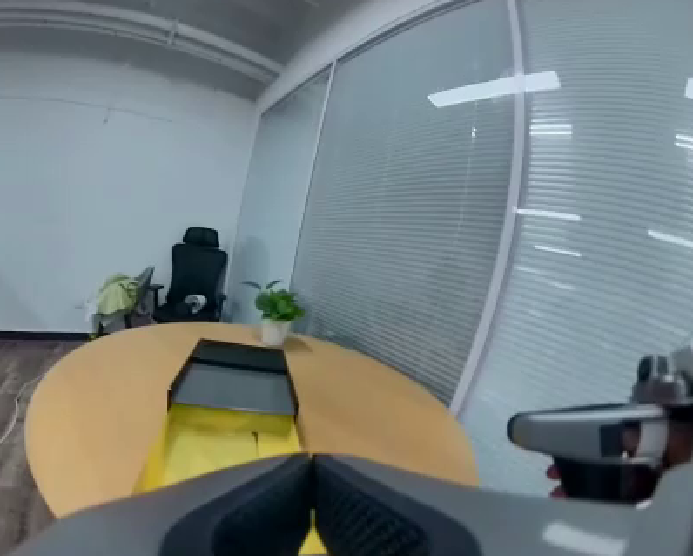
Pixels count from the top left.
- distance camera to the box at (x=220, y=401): 34.5 cm.
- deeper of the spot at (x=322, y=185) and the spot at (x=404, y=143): The spot at (x=322, y=185).
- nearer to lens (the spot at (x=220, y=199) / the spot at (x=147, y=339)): The spot at (x=147, y=339).
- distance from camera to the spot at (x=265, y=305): 85.2 cm.
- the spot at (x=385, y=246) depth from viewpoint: 109.1 cm.
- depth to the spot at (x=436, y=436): 50.2 cm.
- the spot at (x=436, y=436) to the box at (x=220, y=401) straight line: 45.3 cm.
